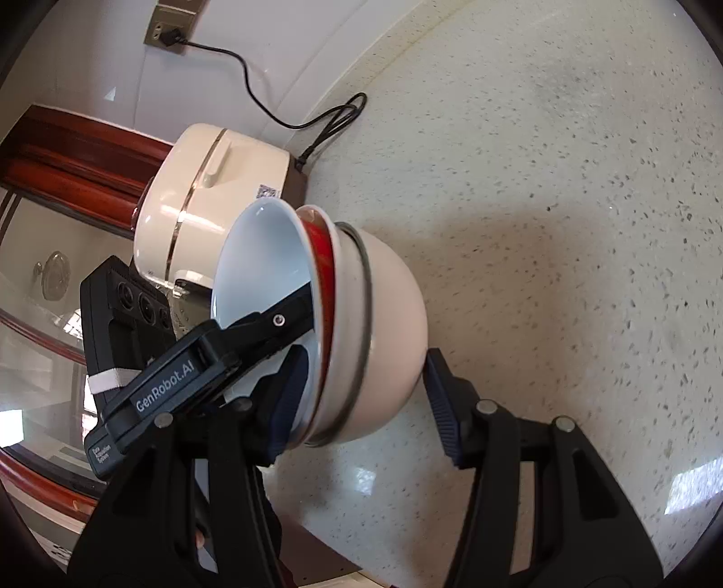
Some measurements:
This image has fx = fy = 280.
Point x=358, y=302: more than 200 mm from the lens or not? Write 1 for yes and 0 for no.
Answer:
0
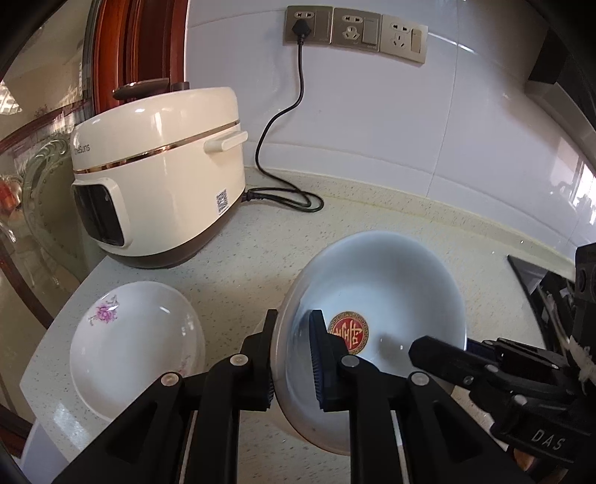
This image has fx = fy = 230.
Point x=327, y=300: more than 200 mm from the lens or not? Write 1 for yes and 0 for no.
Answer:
0
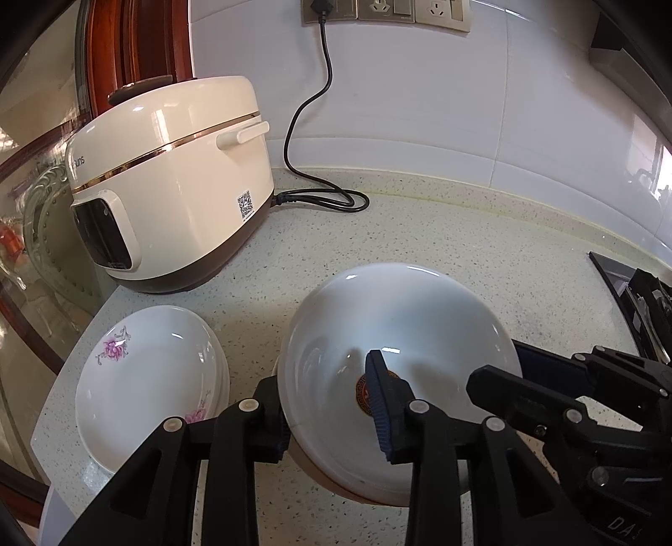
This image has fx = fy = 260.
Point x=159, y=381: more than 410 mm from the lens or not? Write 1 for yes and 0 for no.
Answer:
0
